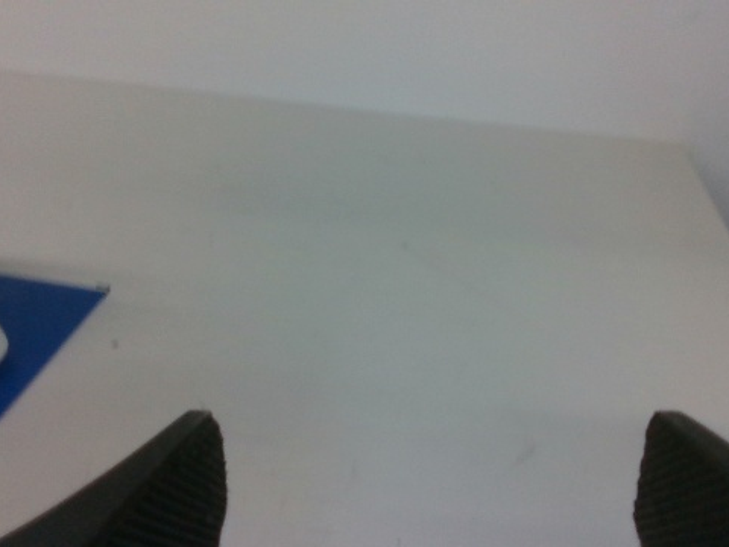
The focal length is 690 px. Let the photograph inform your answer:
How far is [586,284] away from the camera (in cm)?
42.0

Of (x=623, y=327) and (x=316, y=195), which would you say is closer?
(x=623, y=327)

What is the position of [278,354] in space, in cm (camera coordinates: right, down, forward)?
(-4.4, 4.2, 35.4)

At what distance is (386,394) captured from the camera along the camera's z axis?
0.33m

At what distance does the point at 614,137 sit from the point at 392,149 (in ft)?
0.70

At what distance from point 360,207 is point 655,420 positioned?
38.1 cm

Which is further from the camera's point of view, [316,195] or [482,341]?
[316,195]

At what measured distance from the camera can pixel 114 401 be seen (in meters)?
0.32

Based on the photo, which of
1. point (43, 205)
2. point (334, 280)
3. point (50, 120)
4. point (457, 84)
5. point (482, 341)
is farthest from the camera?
point (457, 84)

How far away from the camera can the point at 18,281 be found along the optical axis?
1.290 feet

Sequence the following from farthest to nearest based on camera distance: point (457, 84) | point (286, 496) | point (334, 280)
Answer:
point (457, 84)
point (334, 280)
point (286, 496)

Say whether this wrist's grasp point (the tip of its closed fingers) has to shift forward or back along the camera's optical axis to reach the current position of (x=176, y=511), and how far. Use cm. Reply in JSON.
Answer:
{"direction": "back", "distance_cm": 2.1}

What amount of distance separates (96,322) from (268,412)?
4.43 inches

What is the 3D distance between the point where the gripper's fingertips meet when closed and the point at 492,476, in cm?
19.2

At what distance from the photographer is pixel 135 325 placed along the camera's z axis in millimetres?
367

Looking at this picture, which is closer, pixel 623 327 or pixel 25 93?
pixel 623 327

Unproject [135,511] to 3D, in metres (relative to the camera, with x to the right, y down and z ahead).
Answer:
(-0.028, 0.029, 0.085)

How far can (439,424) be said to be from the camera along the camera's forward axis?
12.57 inches

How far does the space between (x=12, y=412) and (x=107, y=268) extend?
0.371 ft

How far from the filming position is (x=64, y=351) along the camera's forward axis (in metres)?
0.35

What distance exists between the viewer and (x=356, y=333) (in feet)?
1.22

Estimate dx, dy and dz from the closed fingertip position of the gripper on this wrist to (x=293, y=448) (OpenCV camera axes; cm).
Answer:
(-4.4, 4.6, 18.6)

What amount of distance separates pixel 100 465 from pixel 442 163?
350mm

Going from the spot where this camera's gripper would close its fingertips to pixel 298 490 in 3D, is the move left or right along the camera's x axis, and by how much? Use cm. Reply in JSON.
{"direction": "left", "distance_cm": 4.0}

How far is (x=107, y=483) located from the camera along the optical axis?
91 millimetres

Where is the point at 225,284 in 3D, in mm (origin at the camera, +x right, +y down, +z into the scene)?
(-80, 7, 400)

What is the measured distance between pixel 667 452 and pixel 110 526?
0.08 m
